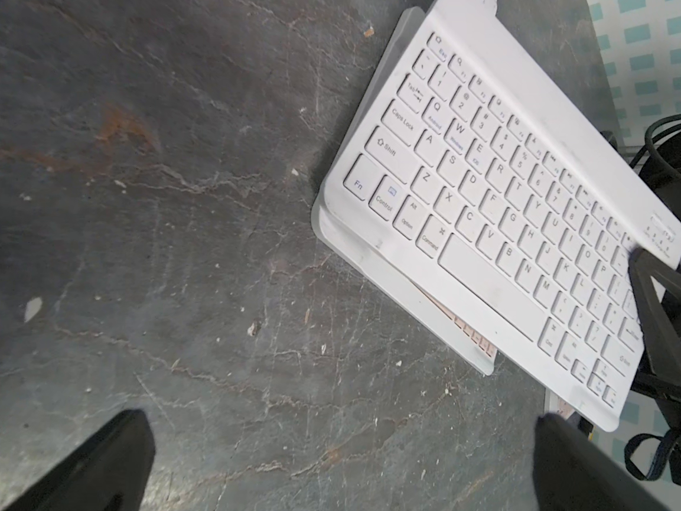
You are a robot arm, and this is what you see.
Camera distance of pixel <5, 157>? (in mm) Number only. 108
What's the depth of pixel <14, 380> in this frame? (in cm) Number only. 11.8
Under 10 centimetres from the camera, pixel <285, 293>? No
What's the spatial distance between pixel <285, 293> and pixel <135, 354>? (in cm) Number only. 6.6
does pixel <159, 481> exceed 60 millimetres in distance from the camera Yes
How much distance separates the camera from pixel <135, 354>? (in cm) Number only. 14.2
